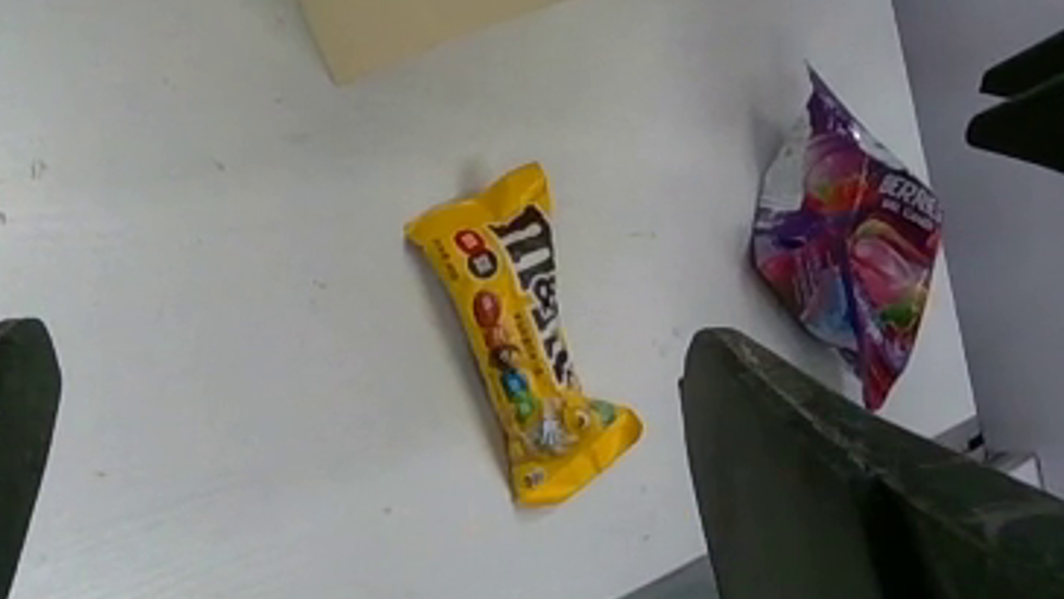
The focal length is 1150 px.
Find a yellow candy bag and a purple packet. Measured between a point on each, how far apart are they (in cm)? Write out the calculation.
Yellow candy bag: at (489, 246), depth ≈ 44.5 cm
Purple packet: at (846, 232), depth ≈ 60.4 cm
Offset in the image plane ≈ 20.0 cm
Depth offset = 60.4 - 44.5 = 15.9 cm
Straight-line distance = √(offset in the image plane² + depth offset²) = √(20.0² + 15.9²) = 25.6 cm
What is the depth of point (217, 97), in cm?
40.0
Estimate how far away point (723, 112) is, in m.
0.62
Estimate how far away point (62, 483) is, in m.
0.34
